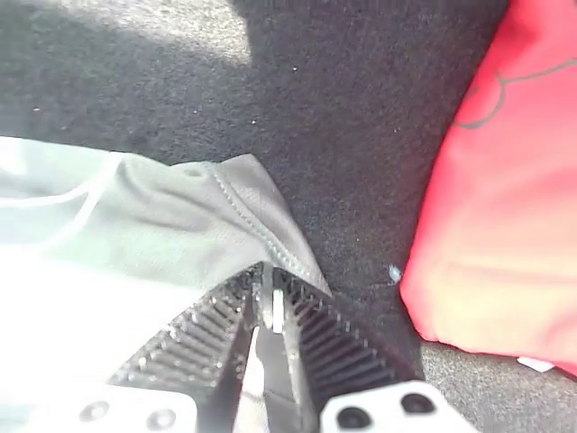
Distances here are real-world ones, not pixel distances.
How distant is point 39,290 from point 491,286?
18.7 centimetres

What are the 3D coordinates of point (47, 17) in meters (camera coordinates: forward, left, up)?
(0.174, 0.101, 0.082)

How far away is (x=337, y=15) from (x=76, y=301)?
161mm

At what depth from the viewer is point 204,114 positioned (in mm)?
183

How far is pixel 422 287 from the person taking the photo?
0.179 meters

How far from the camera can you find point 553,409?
0.713 ft

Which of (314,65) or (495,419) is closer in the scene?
(314,65)

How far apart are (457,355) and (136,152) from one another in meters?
0.187

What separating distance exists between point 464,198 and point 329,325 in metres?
0.097

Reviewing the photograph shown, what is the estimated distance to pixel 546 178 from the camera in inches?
6.19

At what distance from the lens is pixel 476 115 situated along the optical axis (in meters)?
0.166

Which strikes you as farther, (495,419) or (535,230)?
(495,419)

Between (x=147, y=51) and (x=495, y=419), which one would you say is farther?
(x=495, y=419)

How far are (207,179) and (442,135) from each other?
0.105 m

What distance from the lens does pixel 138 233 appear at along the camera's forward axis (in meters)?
0.169

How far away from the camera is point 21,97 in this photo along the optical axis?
0.601 feet

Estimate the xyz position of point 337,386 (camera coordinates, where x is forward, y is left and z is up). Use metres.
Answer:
(0.084, -0.011, -0.036)

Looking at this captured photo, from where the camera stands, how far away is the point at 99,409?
7.3 centimetres

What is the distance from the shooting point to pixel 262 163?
7.38 inches

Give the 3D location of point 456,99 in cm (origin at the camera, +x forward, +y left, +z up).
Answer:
(17.8, -7.5, 4.8)

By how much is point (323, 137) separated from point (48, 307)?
137 mm
